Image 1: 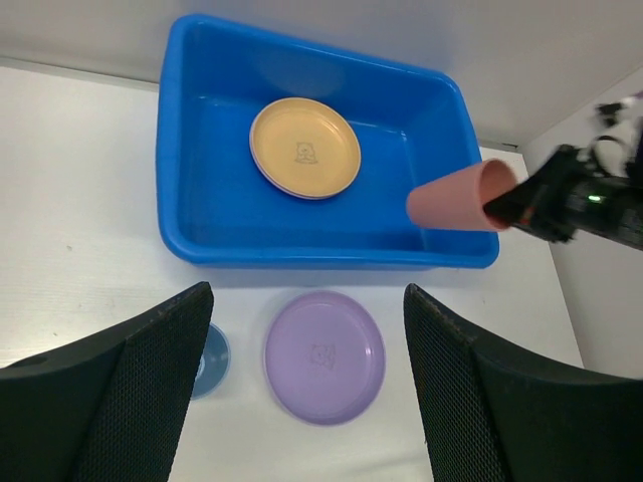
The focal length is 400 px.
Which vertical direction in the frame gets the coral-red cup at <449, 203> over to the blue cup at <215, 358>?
down
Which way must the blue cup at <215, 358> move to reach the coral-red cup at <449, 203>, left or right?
right
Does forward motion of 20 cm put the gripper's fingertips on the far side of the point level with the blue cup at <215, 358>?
yes
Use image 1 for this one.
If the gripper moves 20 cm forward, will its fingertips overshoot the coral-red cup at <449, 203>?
no
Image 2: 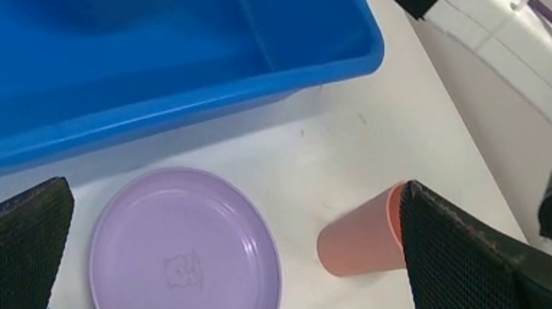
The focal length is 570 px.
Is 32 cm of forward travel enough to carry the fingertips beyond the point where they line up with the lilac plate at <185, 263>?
yes
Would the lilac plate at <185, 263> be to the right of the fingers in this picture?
no
